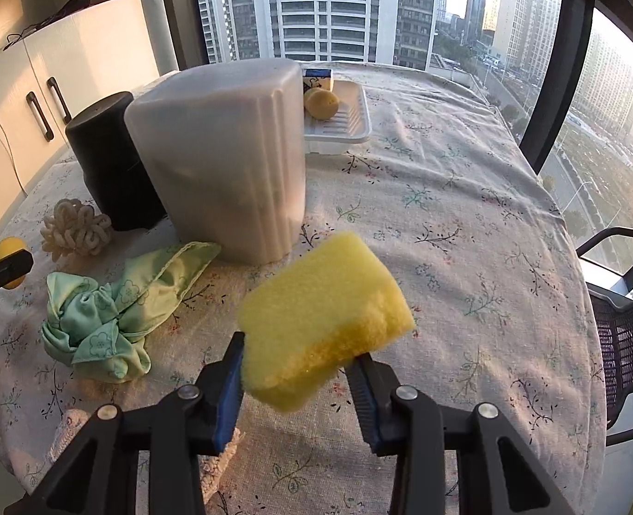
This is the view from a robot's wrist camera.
Less than 10 centimetres from the camera: is that where the floral-clothed table @ (457,206) is? No
Is the spot at (459,287) less than 50 centimetres away from where the picture was taken? Yes
Please report the distance between the lens and the spot at (253,72). Don't use digits. Fourteen centimetres
What's the distance to the spot at (334,479) from the camera position? Don't use digits. Twelve centimetres
I want to know how far the yellow sponge @ (328,312) is from the camera. Don't use digits. Eleven centimetres
In this photo, does the spot at (175,376) lie less than 37 centimetres from the point the shot was taken from? Yes
Can you tell me which is farther away, the spot at (313,454) or the spot at (316,240)? The spot at (316,240)
i need the depth for the spot at (463,159)
Don't use digits. Thirty centimetres
